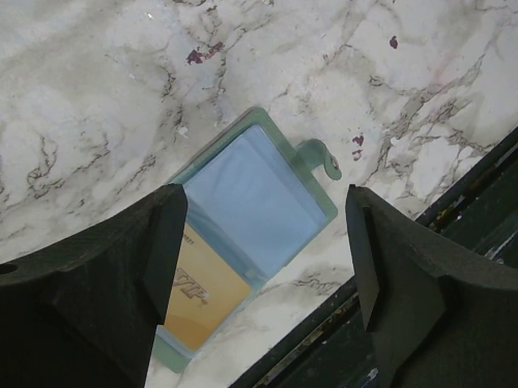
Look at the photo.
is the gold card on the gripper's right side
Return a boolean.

False

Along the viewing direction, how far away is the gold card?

The gold card appears at a camera distance of 0.265 m.

